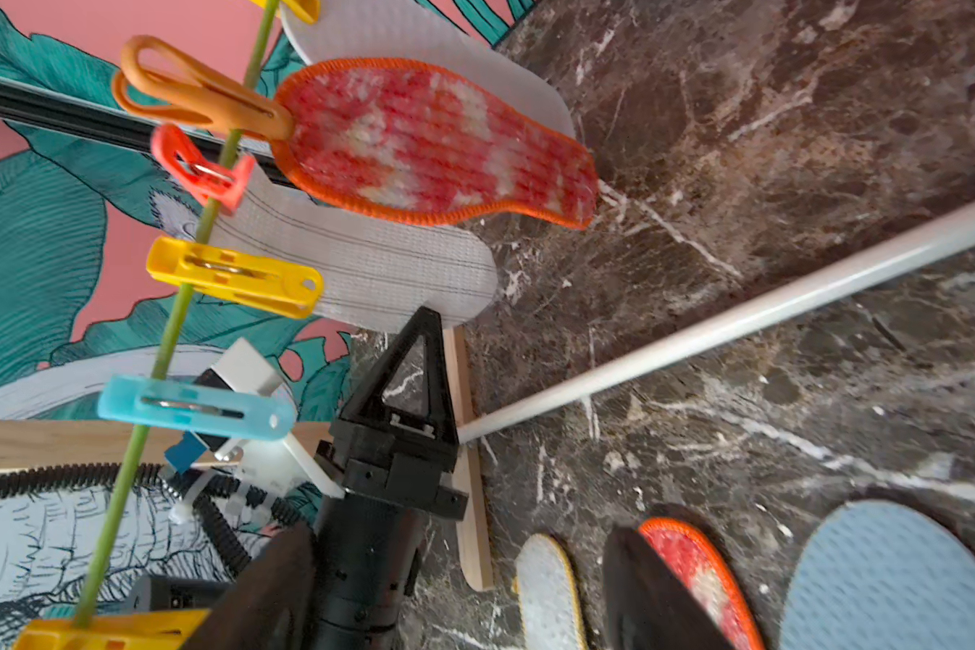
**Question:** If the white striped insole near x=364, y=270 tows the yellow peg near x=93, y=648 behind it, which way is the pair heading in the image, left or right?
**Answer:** right

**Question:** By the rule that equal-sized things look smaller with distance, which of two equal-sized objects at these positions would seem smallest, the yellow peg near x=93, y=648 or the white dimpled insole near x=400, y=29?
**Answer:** the white dimpled insole

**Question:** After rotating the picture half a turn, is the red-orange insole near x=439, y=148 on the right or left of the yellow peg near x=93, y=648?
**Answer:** left

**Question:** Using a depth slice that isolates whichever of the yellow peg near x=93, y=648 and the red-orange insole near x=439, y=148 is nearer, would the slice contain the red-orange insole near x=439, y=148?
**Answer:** no

